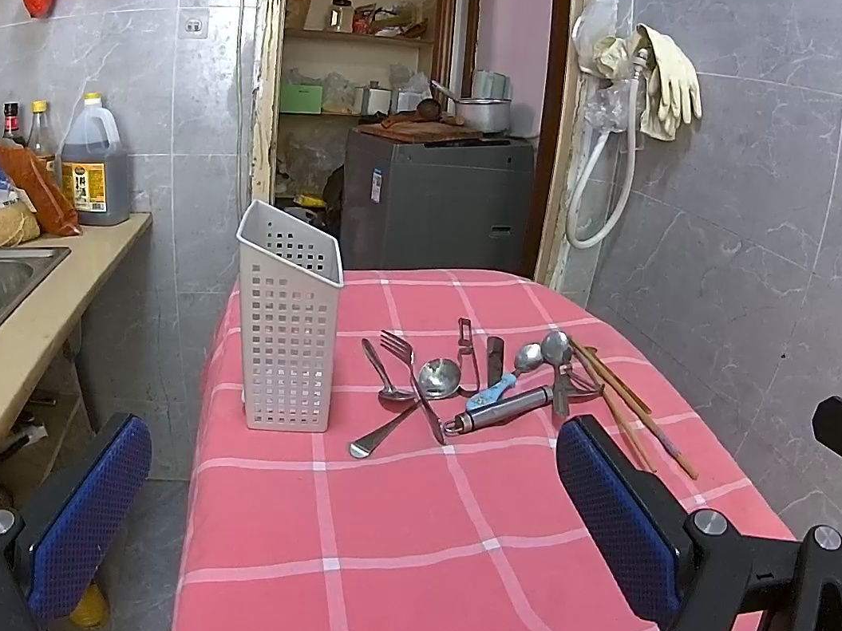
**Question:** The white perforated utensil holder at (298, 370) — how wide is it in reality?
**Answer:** About 7.0 cm across.

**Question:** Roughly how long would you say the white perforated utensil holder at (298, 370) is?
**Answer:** Probably 19.2 cm.

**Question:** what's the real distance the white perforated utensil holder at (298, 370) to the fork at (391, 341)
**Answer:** It's about 19.8 cm.

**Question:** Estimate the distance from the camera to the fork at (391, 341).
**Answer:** About 55.6 cm from the camera.

